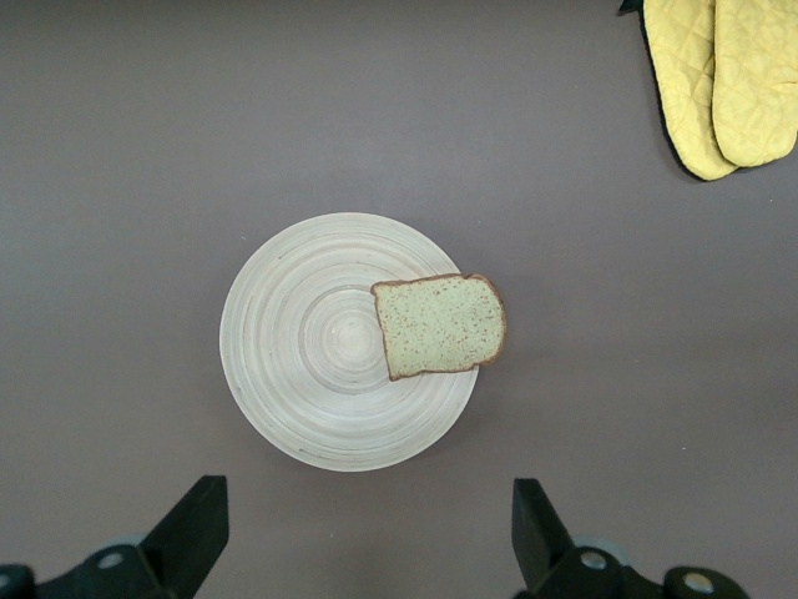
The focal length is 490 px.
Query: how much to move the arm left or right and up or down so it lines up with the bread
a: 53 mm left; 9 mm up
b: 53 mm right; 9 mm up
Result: b
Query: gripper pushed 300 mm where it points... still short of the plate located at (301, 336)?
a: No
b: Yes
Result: b
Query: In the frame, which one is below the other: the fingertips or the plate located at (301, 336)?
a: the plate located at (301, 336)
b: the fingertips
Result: b
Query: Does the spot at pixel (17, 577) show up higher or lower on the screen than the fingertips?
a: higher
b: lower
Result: b
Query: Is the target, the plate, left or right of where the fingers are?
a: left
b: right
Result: a
